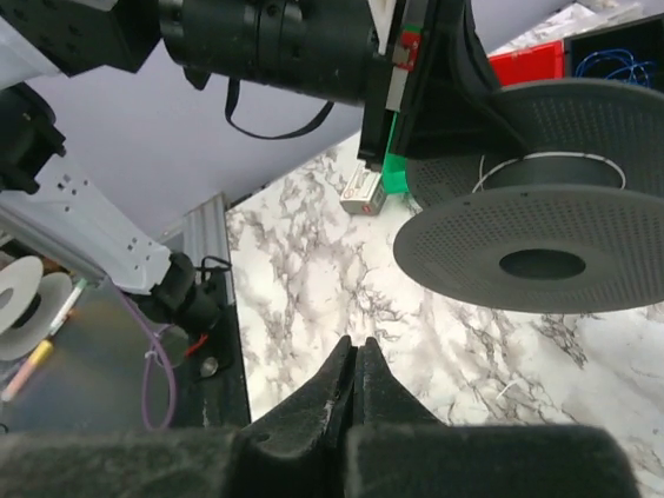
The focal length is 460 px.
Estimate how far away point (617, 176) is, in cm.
26.3
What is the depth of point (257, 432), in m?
0.07
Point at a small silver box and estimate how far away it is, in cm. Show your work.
Location: (362, 199)
Opposite edges: (348, 183), (382, 202)
Size in pixels = sqrt((382 - 348)^2 + (202 - 183)^2) = 39 px
True size: about 6.1 cm
Depth = focal length * true size / size in pixels = 460 * 6.1 / 39 = 71.9 cm
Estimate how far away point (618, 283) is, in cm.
26.7
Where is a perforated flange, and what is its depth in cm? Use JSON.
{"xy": [644, 238], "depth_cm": 21.5}
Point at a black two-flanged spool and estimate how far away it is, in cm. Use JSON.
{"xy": [577, 226], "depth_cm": 21.7}
